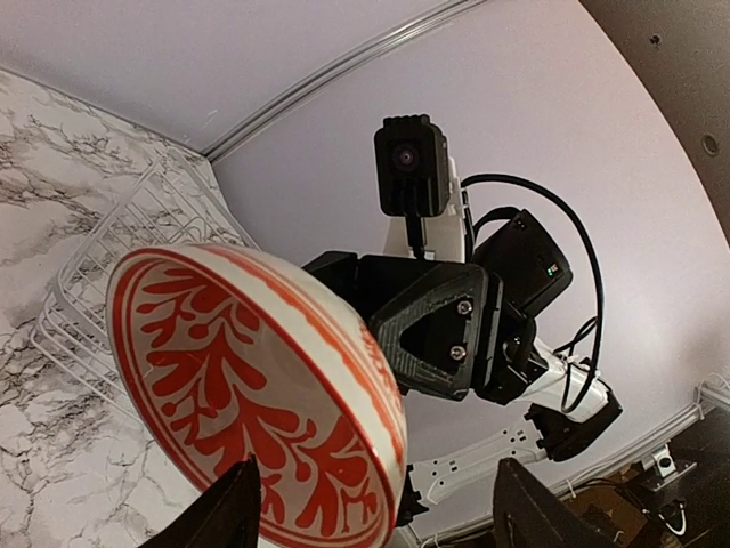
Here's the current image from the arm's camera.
How far off is pixel x=197, y=480 from whoever took this picture? Use inches.
=> roughly 4.8 inches
How far off is pixel x=265, y=386 from whoever took this picture? Use inches.
=> roughly 5.0 inches
How far off is pixel x=298, y=289 from whoever took this picture? Use inches.
=> roughly 3.5 inches
